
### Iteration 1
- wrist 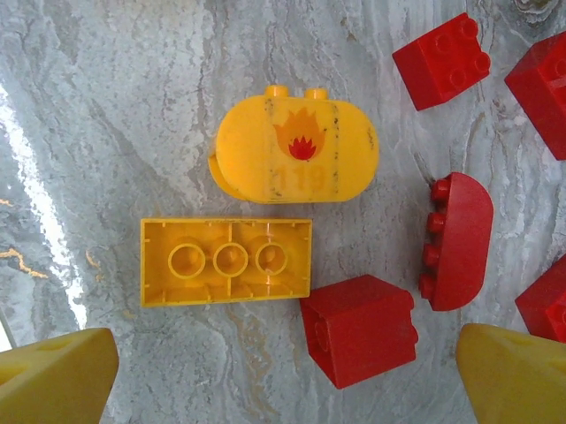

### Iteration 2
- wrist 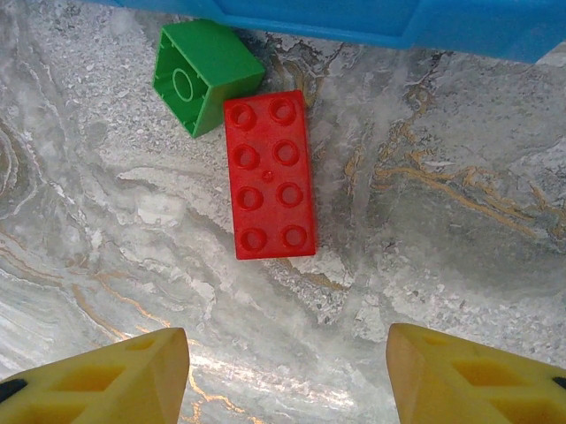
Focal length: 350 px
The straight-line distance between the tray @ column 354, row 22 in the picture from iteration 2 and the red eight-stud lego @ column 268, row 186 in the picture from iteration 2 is 0.06 metres.
